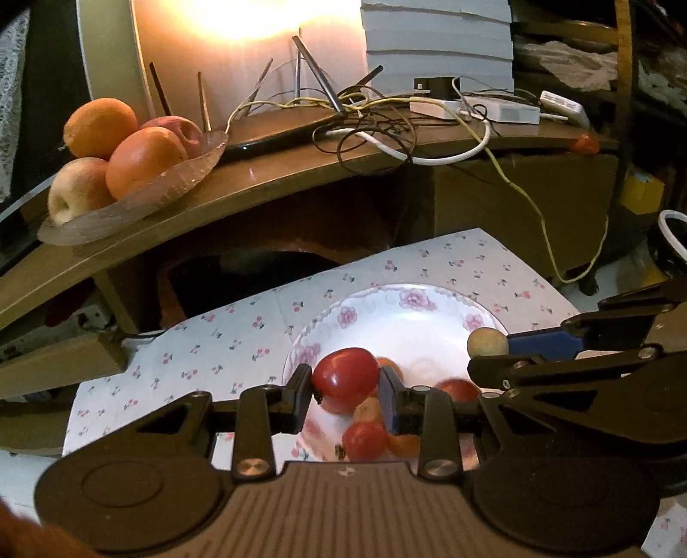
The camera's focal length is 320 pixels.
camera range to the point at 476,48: 52.4 cm
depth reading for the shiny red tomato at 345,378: 14.3 cm
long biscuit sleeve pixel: long biscuit sleeve not found
